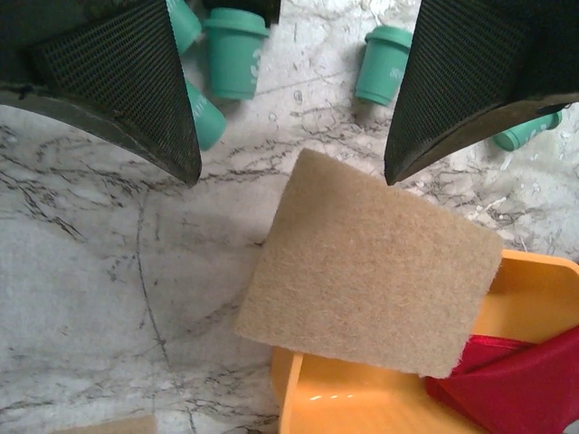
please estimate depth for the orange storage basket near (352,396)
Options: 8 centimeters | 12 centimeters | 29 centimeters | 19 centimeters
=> 29 centimeters
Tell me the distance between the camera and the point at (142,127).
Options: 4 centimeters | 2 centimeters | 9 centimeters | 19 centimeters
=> 9 centimeters
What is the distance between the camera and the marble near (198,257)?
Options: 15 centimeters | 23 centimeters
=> 23 centimeters
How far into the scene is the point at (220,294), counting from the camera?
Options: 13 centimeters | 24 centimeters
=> 24 centimeters
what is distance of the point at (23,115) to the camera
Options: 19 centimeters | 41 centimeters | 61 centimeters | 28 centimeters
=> 19 centimeters
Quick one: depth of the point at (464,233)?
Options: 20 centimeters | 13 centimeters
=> 20 centimeters
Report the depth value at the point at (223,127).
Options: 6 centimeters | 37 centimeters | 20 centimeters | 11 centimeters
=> 20 centimeters
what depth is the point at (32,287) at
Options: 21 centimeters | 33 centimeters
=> 21 centimeters
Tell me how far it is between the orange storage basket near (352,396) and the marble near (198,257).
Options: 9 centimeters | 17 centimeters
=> 17 centimeters
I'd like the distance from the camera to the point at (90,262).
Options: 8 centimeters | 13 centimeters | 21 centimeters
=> 21 centimeters
